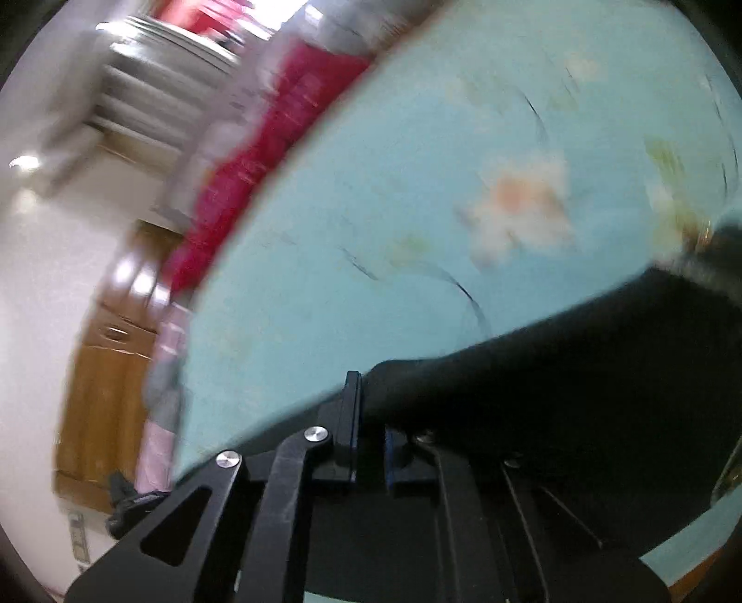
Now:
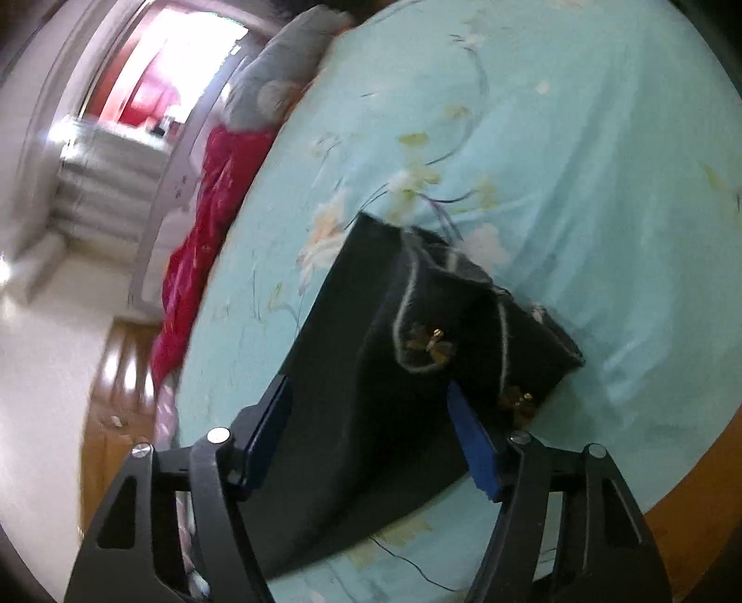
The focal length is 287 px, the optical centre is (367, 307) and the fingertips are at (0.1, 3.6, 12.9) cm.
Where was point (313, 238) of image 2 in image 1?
[493, 198]
